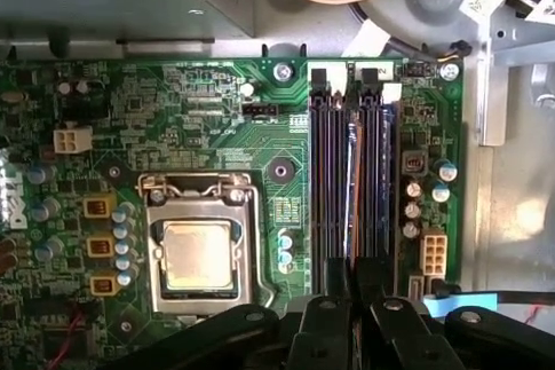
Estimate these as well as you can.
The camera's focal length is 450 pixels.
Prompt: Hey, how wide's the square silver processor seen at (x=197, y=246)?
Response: 1.2 inches.

